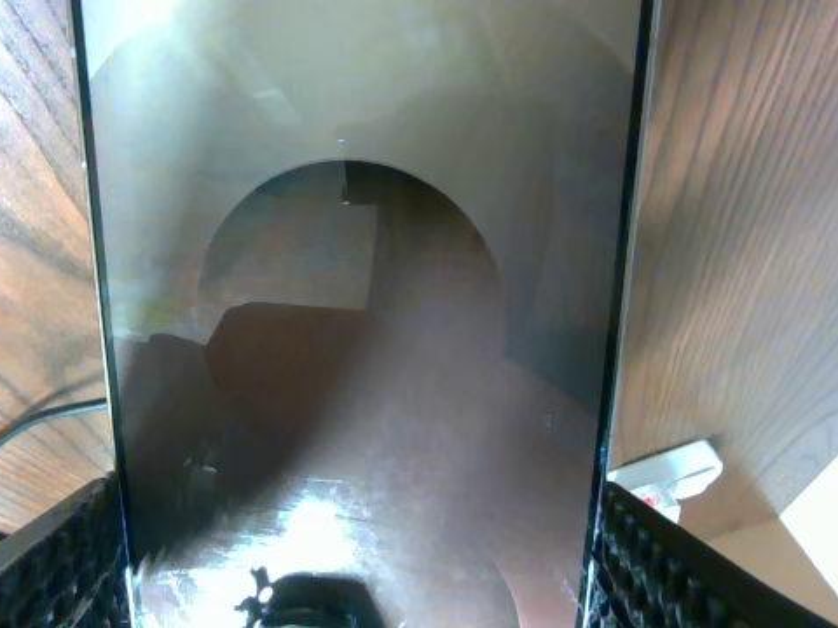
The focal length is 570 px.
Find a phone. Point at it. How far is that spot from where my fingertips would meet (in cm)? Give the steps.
Where the fingertips would meet: at (364, 515), depth ≈ 9.5 cm
Phone: at (362, 154), depth ≈ 7.4 cm
Ahead = object depth - fingertip depth = 7.4 - 9.5 = -2.1 cm
Right of the fingertips ≈ 0.0 cm
Down from the fingertips ≈ -5.5 cm
Total distance = √(ahead² + right² + down²) = √((-2.1)² + 0.0² + (-5.5)²) = 5.9 cm
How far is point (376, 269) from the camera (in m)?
0.078
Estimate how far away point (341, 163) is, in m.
0.074
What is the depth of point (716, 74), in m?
0.215
